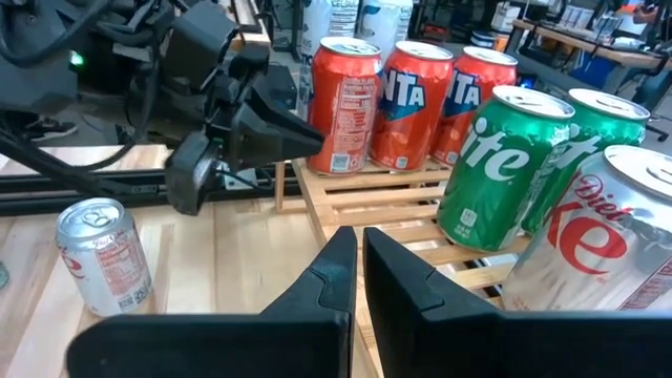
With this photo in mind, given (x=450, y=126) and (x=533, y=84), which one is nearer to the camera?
(x=450, y=126)

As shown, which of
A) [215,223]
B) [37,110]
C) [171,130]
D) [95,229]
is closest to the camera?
[37,110]

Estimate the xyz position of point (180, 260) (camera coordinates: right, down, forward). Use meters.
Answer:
(-0.200, 0.097, 0.443)

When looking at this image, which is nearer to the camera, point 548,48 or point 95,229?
point 95,229

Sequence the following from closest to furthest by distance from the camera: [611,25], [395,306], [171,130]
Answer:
[395,306] < [171,130] < [611,25]

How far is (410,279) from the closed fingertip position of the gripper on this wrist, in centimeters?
3.9

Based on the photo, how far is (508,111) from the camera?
22.2 cm

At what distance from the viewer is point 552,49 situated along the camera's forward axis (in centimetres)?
334.4

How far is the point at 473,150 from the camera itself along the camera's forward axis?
0.804ft

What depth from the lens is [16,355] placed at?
326 millimetres

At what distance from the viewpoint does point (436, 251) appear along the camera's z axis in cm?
27.6

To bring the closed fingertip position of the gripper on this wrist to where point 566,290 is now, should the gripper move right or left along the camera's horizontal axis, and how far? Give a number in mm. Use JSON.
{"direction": "right", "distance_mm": 119}

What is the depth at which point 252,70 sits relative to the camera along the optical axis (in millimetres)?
318

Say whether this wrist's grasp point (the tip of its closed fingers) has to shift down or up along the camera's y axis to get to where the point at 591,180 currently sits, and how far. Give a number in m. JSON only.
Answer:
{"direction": "up", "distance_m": 0.022}

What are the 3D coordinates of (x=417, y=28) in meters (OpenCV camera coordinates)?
(1.239, -2.333, 5.047)

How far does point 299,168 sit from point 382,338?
0.279 m

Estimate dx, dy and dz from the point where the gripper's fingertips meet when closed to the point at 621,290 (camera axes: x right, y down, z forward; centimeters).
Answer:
(13.4, 3.4, 6.1)

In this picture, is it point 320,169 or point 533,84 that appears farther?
point 533,84

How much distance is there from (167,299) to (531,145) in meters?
0.398

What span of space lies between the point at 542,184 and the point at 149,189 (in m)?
0.505

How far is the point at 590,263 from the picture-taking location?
174 mm

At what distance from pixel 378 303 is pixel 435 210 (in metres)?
0.250

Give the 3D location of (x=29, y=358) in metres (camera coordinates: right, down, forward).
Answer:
(-0.291, 0.166, 0.325)

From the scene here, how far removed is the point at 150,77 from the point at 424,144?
250 mm

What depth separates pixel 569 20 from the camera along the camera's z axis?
2.978 m

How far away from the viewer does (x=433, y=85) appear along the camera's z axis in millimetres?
306

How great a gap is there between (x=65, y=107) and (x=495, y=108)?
0.278m
